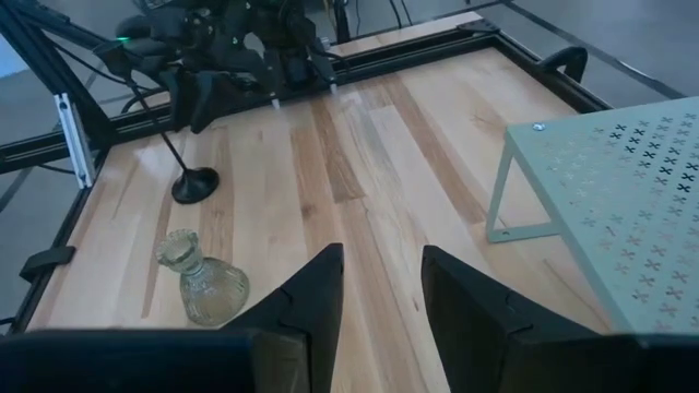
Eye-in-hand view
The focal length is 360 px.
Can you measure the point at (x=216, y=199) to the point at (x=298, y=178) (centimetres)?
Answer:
11.5
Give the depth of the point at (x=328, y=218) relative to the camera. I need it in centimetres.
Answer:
43.0
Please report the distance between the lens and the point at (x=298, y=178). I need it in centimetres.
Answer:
49.0
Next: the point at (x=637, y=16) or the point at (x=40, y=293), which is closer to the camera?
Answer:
point at (x=40, y=293)
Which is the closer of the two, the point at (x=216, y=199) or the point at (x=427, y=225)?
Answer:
point at (x=427, y=225)
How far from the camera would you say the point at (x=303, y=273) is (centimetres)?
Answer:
8.3
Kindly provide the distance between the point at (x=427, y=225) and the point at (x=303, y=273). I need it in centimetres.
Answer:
33.1
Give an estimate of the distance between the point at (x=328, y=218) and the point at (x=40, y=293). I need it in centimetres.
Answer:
34.9
